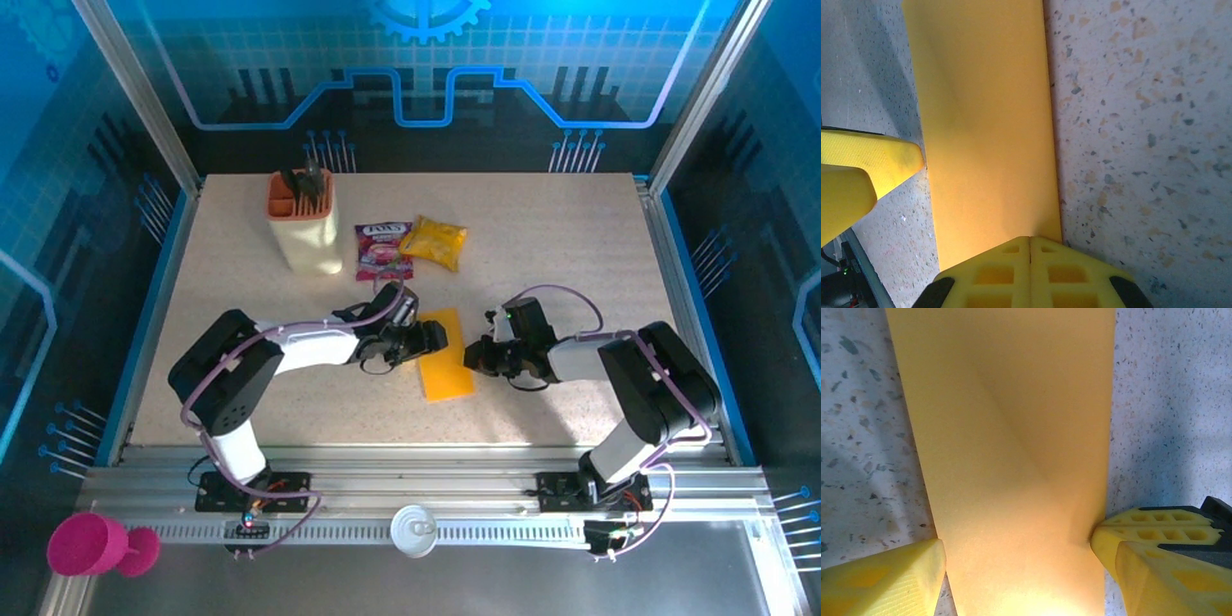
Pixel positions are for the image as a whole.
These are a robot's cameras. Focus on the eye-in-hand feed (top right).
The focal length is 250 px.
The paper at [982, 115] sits 110 mm from the camera.
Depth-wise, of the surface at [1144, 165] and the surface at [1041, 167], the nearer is the surface at [1144, 165].
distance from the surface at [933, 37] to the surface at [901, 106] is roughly 69 mm
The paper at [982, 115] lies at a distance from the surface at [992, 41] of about 30 mm.
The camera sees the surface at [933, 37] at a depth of 134 mm.
